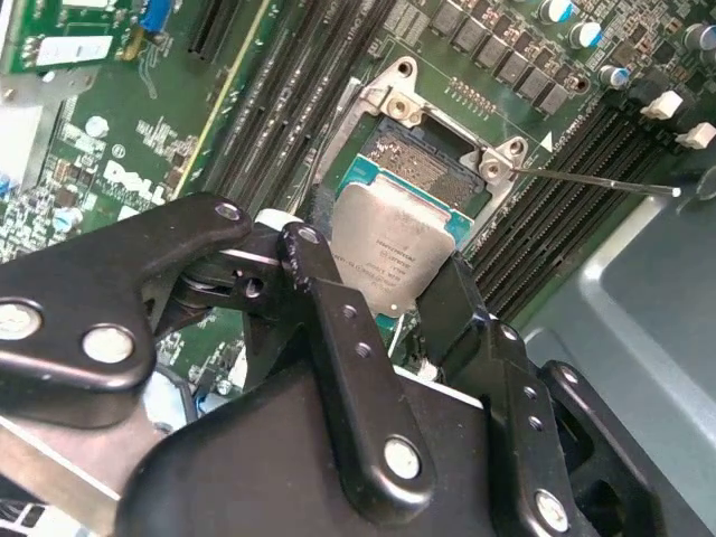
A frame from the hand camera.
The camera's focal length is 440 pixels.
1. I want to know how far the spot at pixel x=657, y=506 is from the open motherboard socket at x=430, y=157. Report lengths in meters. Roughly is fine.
0.14 m
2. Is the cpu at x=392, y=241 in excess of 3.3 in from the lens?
yes
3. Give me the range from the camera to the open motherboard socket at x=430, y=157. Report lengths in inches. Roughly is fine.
It's 7 in away.
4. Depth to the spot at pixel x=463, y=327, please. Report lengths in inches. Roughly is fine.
5 in, roughly.
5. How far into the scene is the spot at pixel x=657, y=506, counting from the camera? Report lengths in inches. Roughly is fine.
Close to 3 in.
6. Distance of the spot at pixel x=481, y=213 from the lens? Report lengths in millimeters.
About 197 mm from the camera.
